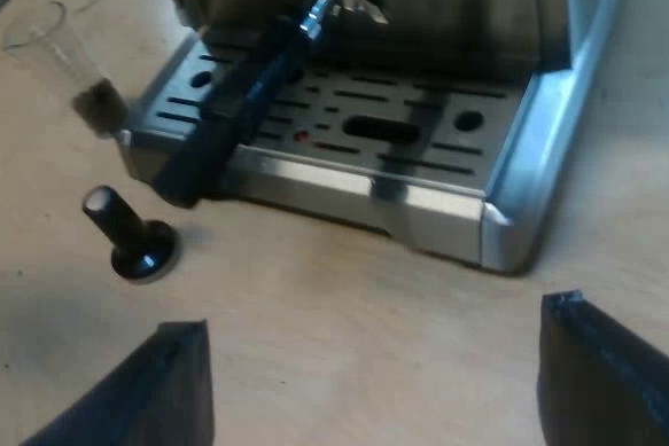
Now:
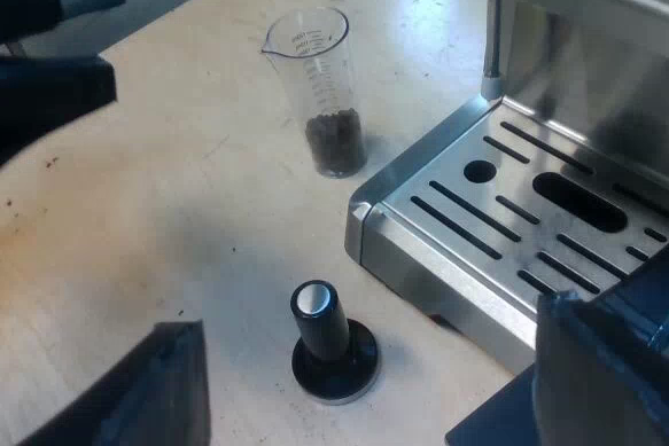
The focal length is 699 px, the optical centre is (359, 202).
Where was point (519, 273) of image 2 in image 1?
hidden
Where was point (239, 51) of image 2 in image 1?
[8, 78]
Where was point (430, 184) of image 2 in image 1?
[168, 100]
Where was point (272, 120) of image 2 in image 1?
[51, 117]
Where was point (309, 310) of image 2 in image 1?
[96, 207]
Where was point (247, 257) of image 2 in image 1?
[59, 217]
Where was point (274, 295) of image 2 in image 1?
[89, 232]
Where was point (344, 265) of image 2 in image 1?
[137, 191]
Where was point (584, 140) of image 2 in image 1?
hidden
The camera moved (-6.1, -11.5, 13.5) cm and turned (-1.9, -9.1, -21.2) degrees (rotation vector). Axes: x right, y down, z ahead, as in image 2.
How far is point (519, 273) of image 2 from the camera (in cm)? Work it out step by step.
Match in image 1: hidden, so can't triangulate
Estimated depth: about 36.2 cm
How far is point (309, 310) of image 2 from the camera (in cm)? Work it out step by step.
Match in image 1: (96, 207)
Lens distortion: small
With the camera's turn undone = (96, 207) rotated by (1.9, 9.1, 21.2) degrees = (233, 113)
Disparity in y = 113 - 310 = -197 px
Pixels from centre = 113 - 202 = -89 px
Depth = (focal length * move down - pixels from centre * move ahead) / disparity = (699 * (-11.5) - (-89) * 13.5) / (-197) = (-8038.5 - (-1201.5)) / (-197) = -6837 / (-197) = 34.7 cm
